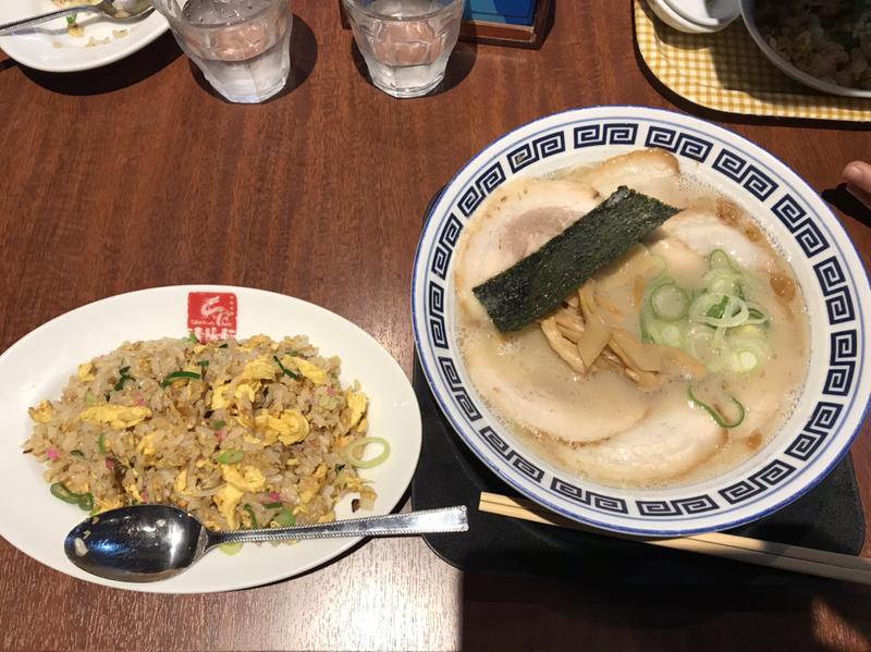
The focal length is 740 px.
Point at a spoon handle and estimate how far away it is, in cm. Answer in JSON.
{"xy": [357, 527], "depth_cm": 33.2}
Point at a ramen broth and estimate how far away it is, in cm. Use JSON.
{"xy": [605, 392], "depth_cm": 35.6}
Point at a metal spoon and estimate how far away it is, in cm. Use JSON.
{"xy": [191, 541], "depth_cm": 33.4}
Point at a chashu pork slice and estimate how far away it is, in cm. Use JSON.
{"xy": [652, 447], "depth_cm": 34.0}
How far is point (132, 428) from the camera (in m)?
0.356
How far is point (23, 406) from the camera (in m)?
0.368
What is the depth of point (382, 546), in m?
0.350
